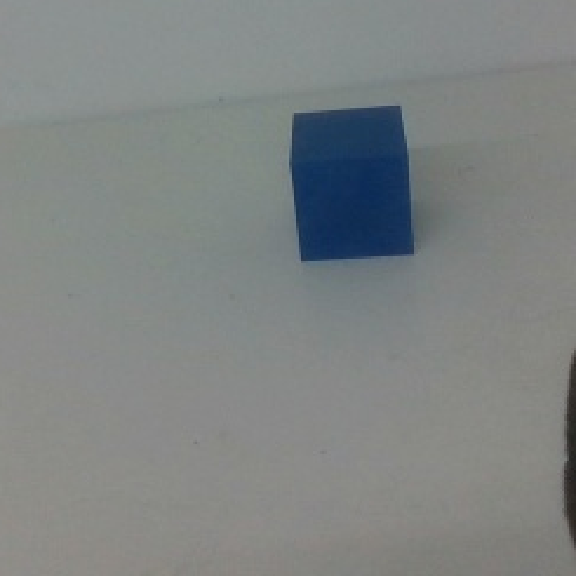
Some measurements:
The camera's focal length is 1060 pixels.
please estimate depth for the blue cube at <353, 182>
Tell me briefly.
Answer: I'd say 17.9 in.
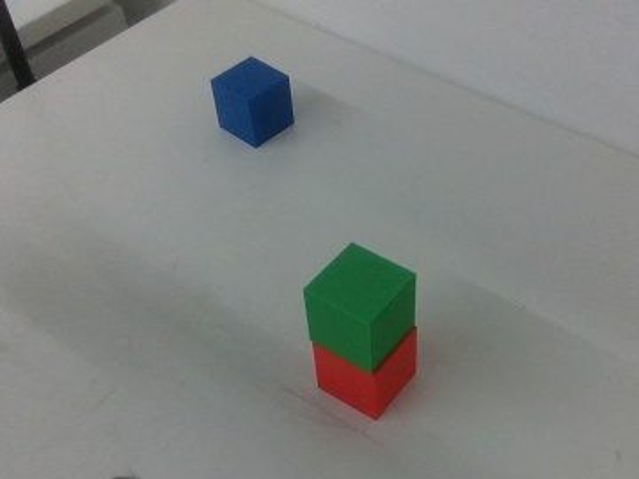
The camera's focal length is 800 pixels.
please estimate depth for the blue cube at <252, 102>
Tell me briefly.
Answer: I'd say 27.8 in.
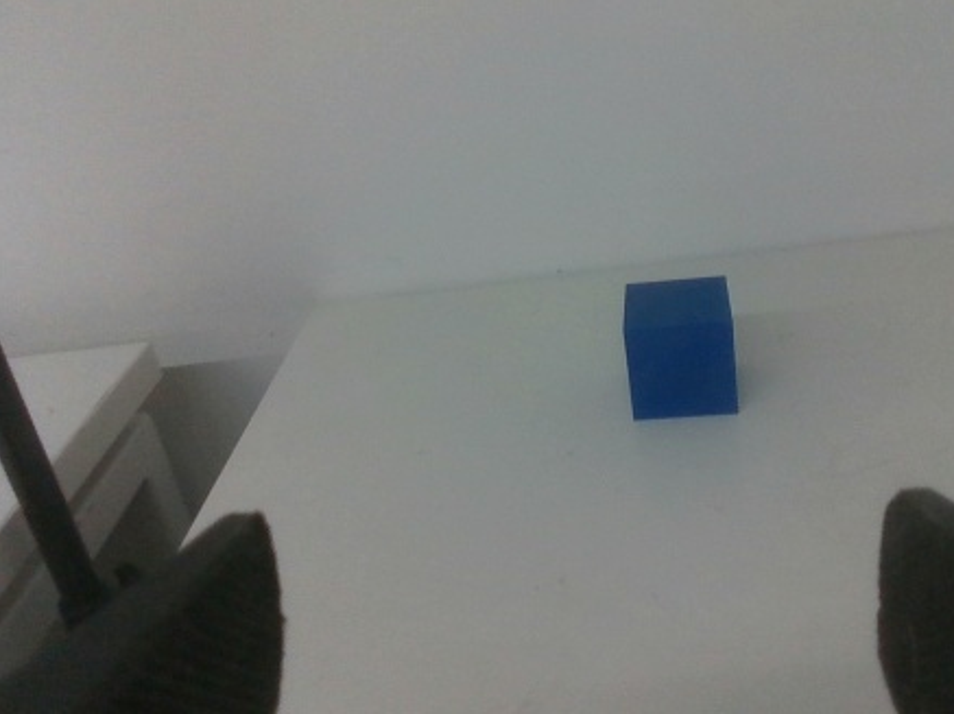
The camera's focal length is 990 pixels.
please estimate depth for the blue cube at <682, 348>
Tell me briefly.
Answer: I'd say 18.0 in.
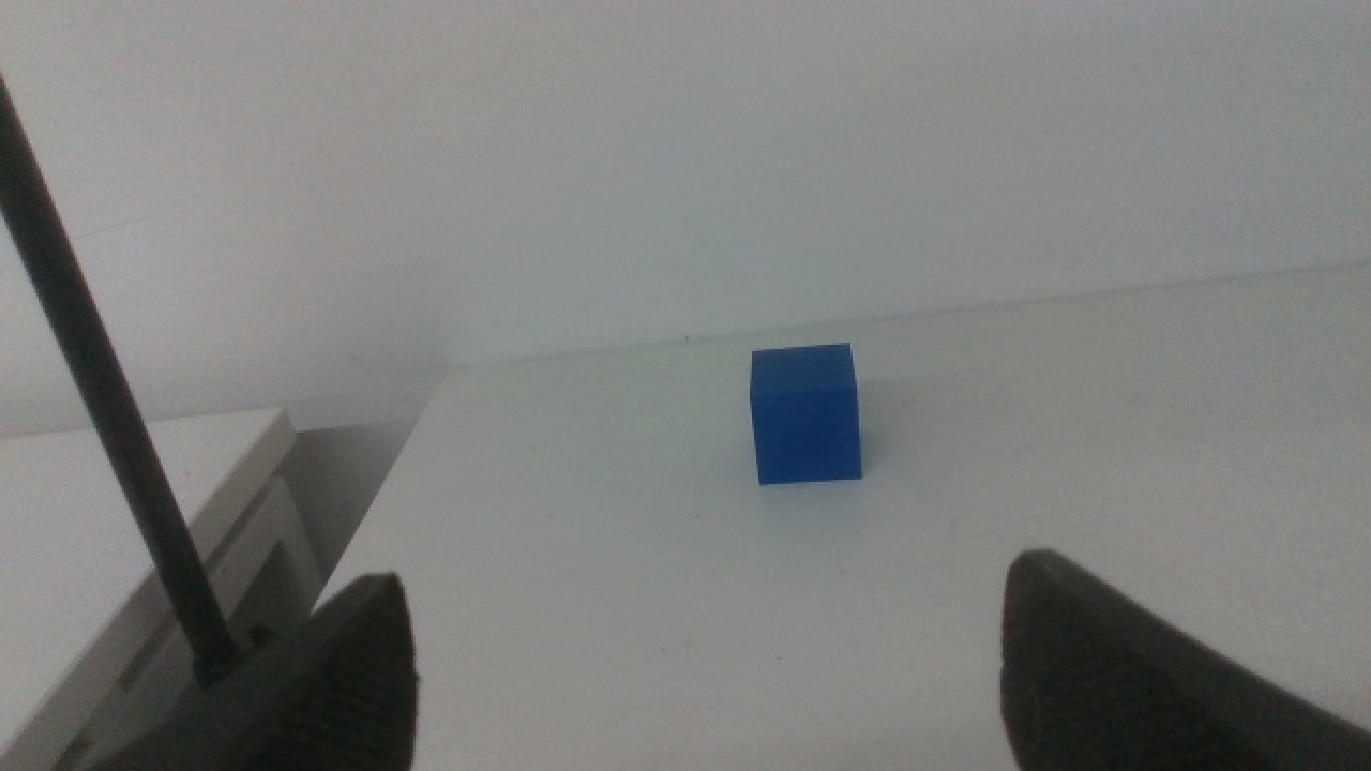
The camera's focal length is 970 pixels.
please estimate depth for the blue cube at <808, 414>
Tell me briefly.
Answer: I'd say 17.9 in.
